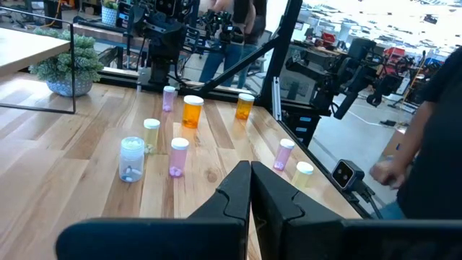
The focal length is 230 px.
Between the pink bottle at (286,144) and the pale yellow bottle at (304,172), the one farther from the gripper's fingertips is the pink bottle.
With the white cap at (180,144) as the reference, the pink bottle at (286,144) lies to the right in the picture.
